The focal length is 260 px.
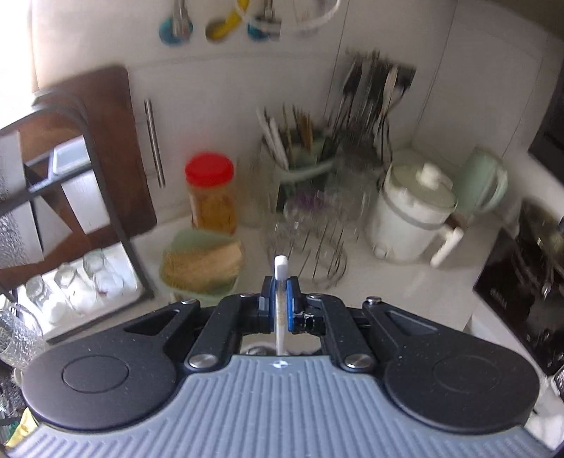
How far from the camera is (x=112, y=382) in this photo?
0.154ft

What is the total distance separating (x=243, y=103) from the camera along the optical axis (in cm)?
49.4

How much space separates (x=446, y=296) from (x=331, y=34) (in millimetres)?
676

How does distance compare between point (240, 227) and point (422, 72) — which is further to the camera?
point (422, 72)

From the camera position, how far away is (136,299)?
0.42 meters

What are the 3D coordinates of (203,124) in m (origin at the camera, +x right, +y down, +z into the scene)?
(-0.148, -0.191, 0.472)

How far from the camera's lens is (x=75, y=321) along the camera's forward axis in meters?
0.35

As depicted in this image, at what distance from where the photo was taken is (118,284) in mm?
429

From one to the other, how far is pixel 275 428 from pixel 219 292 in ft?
1.34

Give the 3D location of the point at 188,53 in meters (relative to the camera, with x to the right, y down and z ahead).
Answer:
(-0.156, -0.286, 0.359)

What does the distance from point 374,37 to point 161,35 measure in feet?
1.80

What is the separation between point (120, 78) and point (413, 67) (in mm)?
897

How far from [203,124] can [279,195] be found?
0.21 meters

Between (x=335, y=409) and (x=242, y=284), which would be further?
(x=242, y=284)

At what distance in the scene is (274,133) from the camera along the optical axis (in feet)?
1.53

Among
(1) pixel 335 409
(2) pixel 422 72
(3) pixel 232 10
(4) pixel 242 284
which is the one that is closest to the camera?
(1) pixel 335 409

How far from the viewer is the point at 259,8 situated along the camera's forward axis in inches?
13.78

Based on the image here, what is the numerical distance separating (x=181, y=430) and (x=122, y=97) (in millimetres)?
429

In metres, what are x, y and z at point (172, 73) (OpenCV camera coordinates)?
(-0.182, -0.252, 0.367)

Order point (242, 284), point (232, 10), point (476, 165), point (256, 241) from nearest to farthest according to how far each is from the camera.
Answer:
point (232, 10)
point (242, 284)
point (256, 241)
point (476, 165)

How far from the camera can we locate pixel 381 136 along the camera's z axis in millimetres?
881

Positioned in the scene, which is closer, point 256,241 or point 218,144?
point 218,144

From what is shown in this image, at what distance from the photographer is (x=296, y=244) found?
58.3 centimetres
